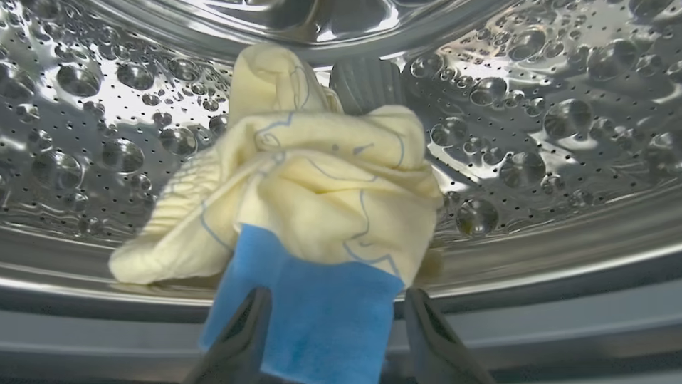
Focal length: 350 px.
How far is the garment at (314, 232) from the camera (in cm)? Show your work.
Real span ~ 10.7 cm
Endpoints: (181, 167), (414, 282)
Span in pixels = sqrt((414 - 181)**2 + (282 - 167)**2) = 260 px
Distance = focal length * real span / span in pixels = 350 * 10.7 / 260 = 14.4 cm
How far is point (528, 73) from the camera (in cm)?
22.2
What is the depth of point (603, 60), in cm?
19.1
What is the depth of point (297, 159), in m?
0.133
